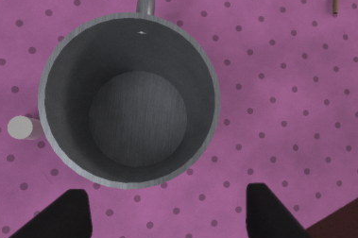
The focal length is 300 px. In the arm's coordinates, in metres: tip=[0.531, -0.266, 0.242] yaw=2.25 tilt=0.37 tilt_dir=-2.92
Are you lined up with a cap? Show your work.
Cap: pixel (25, 127)
Spot straight below the gripper: (154, 168)
Gap right in the image ≈ -0.095 m
Gap up in the image ≈ 0.037 m
Image right, in the arm's axes = (cos(yaw), sin(yaw)) = (cos(2.25), sin(2.25)) = (-0.628, 0.778)
Image up, in the arm's axes = (-sin(yaw), cos(yaw)) = (-0.778, -0.628)
Move = gap right × image right + gap up × image up = -0.095 × (-0.628, 0.778) + 0.037 × (-0.778, -0.628) = (0.031, -0.097) m
New position = tip + move = (0.531, -0.266) + (0.031, -0.097) = (0.562, -0.363) m
Distance to move = √(0.031² + (-0.097)²) = 0.102 m
Lined up (within 0.02 m)? 0.102 ≥ 0.02, so no
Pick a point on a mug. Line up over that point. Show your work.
Mug: pixel (129, 98)
Spot straight below the gripper: (154, 168)
Gap right in the image ≈ -0.020 m
Gap up in the image ≈ 0.061 m
Image right, in the arm's axes = (cos(yaw), sin(yaw)) = (cos(2.25), sin(2.25)) = (-0.628, 0.778)
Image up, in the arm's axes = (-sin(yaw), cos(yaw)) = (-0.778, -0.628)
Move = gap right × image right + gap up × image up = -0.020 × (-0.628, 0.778) + 0.061 × (-0.778, -0.628) = (-0.035, -0.054) m
New position = tip + move = (0.531, -0.266) + (-0.035, -0.054) = (0.496, -0.320) m
Distance to move = √((-0.035)² + (-0.054)²) = 0.064 m
Lined up before moving (within 0.02 m)? 0.064 ≥ 0.02, so no
